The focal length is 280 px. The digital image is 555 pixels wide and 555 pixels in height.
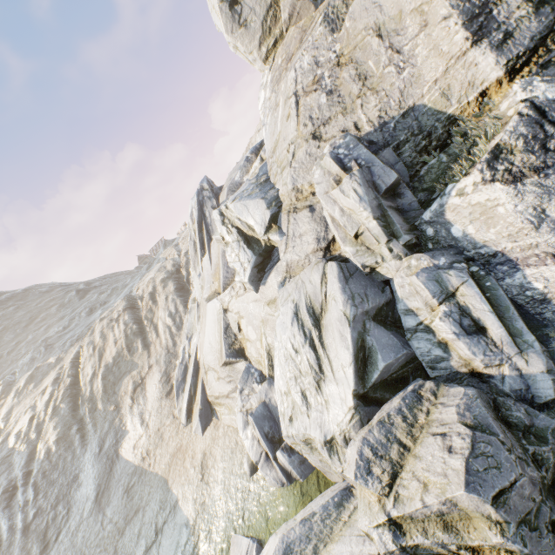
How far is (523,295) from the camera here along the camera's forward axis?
5913 mm

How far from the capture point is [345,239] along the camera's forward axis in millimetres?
8526

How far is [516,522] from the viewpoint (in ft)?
13.1

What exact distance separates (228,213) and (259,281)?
4091mm

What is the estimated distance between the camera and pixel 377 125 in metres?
8.69

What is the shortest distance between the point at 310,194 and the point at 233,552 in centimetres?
1363

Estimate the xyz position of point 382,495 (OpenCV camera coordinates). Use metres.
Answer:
(1.99, 4.12, 5.29)

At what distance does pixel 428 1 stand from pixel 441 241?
605cm

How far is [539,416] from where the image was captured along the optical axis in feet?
16.8

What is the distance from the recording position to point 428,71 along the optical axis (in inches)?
289

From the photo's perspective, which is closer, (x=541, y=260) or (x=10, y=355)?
(x=541, y=260)

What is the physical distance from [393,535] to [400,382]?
335cm

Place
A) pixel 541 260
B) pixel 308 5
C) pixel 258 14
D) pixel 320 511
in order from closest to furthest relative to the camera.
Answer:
pixel 541 260
pixel 320 511
pixel 308 5
pixel 258 14

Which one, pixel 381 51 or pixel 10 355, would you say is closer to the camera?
pixel 381 51

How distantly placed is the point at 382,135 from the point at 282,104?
609 cm

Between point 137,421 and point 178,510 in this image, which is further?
point 137,421

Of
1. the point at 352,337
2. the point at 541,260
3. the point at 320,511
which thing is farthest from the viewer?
the point at 320,511

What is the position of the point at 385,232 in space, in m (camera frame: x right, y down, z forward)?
(2.86, -1.20, 7.39)

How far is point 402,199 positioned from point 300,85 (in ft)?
23.2

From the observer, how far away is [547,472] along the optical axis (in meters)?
4.54

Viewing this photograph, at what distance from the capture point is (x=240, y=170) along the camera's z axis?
17.4 m

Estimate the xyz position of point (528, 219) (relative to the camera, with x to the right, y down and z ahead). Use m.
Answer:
(5.08, -1.17, 5.66)

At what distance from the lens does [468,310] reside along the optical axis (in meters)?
6.20
